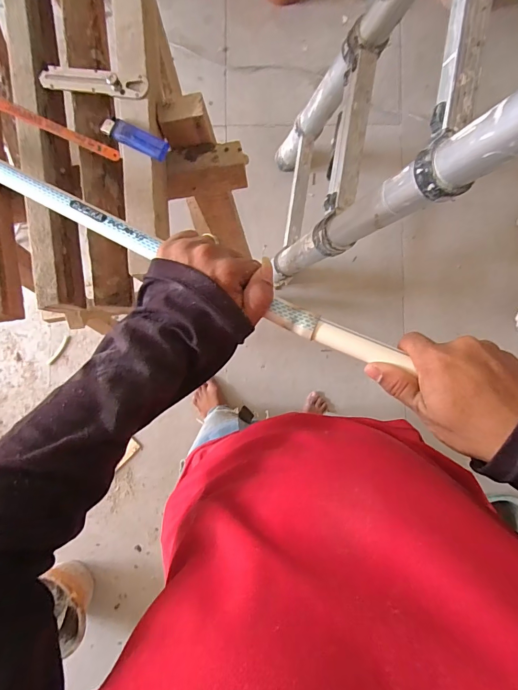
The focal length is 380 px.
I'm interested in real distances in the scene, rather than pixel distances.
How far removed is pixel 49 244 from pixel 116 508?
3.521 ft

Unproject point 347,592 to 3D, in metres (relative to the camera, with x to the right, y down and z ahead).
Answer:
(0.040, 0.113, 0.172)

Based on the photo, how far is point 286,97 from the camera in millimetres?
1289

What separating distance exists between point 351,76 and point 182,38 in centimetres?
94.0

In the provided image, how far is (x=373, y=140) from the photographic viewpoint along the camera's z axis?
1.401 m

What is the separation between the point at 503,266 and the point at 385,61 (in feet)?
2.707

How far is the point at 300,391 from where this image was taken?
1283 millimetres

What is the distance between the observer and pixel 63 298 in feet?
1.497

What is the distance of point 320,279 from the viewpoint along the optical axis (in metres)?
1.272

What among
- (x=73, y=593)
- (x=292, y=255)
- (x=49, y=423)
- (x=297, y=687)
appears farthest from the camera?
(x=73, y=593)

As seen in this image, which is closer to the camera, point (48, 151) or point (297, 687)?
point (297, 687)

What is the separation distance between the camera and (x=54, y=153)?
47.2cm

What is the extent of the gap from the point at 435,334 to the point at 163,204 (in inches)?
43.49

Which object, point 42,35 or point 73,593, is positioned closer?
point 42,35

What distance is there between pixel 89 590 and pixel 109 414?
50.21 inches

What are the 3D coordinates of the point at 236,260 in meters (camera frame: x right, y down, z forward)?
(-0.019, -0.072, 0.319)

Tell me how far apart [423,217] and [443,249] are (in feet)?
0.421

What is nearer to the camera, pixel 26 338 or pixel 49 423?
pixel 49 423

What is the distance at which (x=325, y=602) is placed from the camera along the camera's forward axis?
0.546 ft

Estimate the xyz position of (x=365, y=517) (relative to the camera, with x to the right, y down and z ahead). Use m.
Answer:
(0.061, 0.099, 0.216)

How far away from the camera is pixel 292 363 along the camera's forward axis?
1293mm

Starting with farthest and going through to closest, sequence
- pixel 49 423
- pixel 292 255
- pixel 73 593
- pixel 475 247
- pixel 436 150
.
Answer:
pixel 475 247, pixel 73 593, pixel 292 255, pixel 436 150, pixel 49 423

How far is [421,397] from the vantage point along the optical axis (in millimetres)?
293
